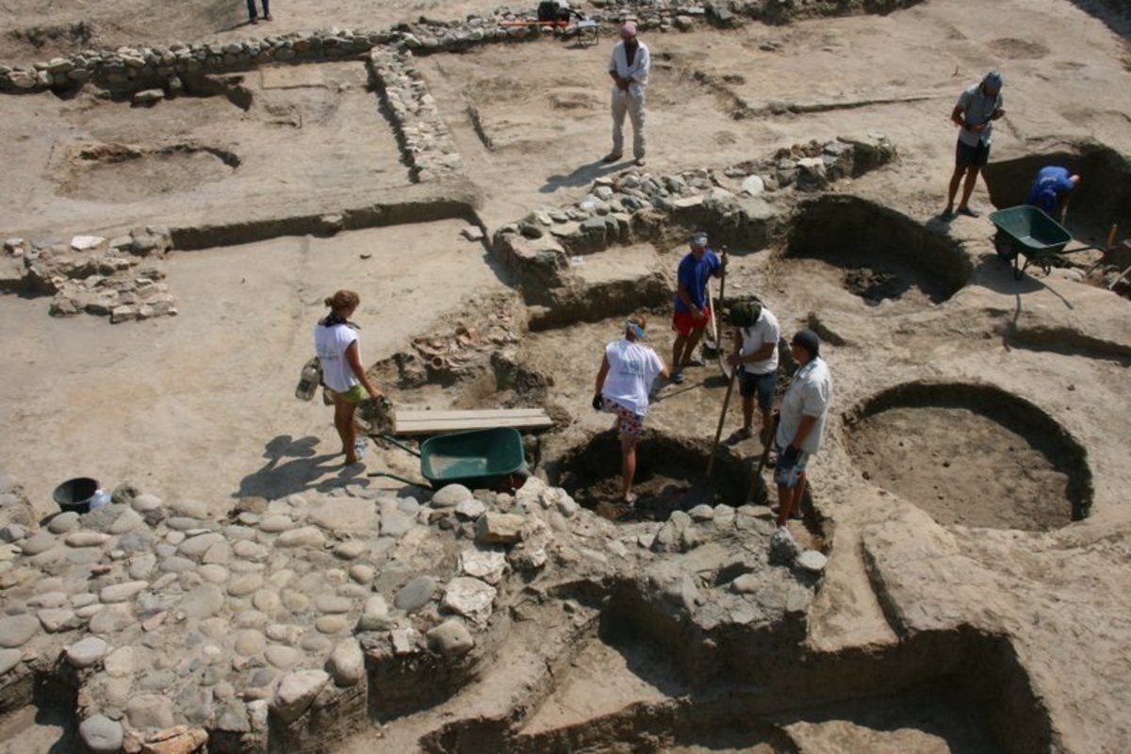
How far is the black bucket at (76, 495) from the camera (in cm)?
739.1
